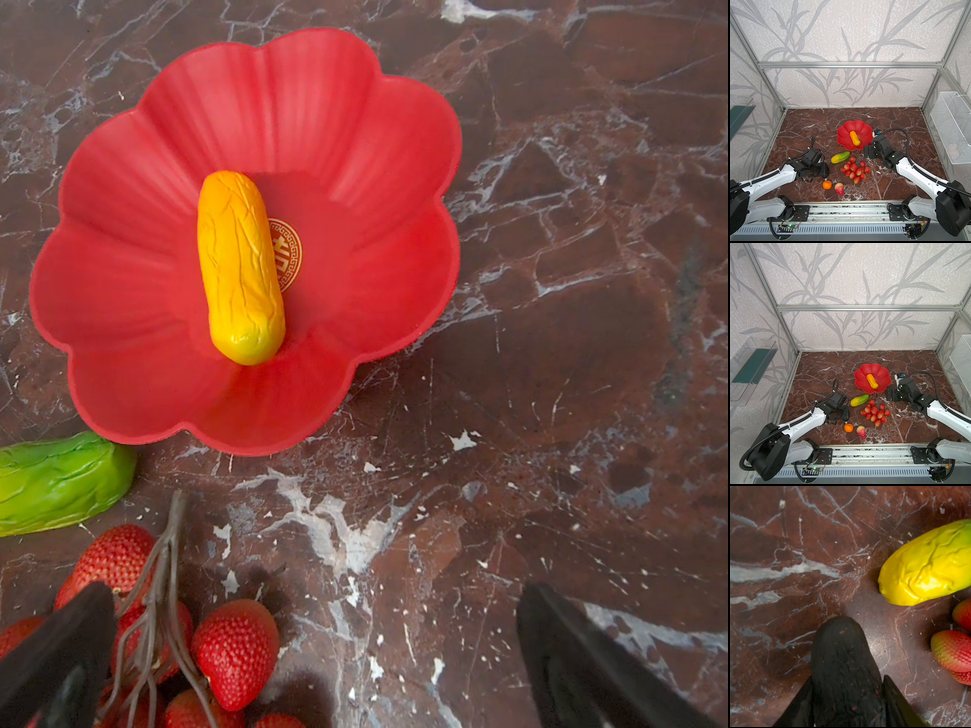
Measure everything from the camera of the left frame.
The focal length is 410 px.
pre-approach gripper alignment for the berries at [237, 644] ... 3.2cm left, 9.7cm down.
